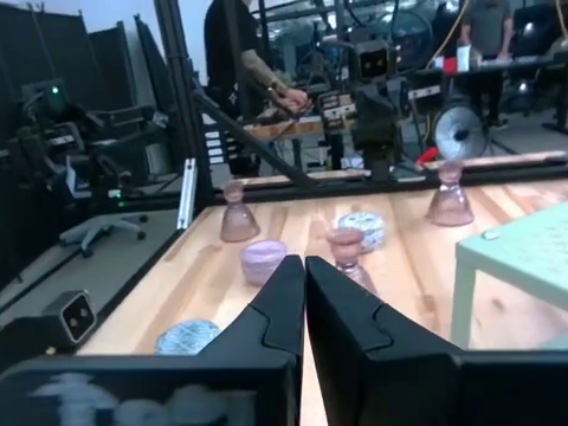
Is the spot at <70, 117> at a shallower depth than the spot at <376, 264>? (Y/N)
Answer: N
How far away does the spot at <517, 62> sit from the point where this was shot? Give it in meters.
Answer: Around 4.02 metres
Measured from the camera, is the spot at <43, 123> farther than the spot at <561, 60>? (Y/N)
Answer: N
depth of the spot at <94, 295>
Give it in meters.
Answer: Around 2.25 metres
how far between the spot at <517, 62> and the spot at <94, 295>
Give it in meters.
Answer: Around 4.47 metres
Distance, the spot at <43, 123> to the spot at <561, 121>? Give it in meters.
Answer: Around 5.13 metres
